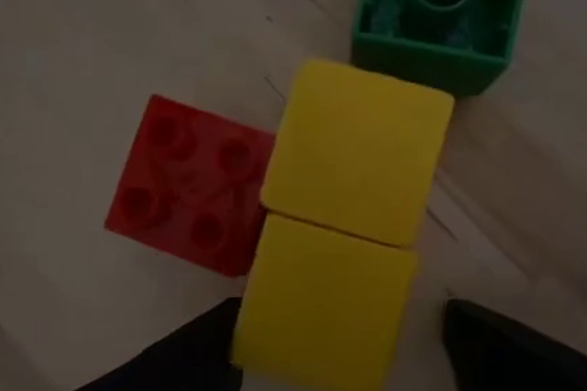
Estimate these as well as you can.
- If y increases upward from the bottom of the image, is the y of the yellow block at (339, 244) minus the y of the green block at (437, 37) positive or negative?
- Negative.
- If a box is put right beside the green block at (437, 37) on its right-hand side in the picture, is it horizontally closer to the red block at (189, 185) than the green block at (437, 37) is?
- No.
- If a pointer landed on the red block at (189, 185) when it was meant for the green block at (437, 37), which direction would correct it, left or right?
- Right.
